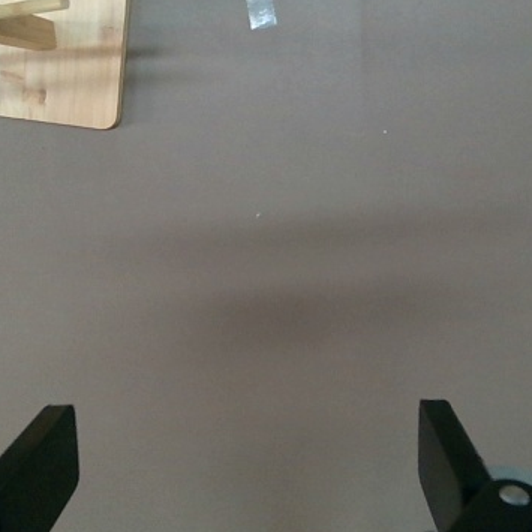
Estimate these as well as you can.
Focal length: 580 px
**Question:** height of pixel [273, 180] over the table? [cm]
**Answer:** 0.0 cm

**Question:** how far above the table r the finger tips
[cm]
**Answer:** 40.8 cm

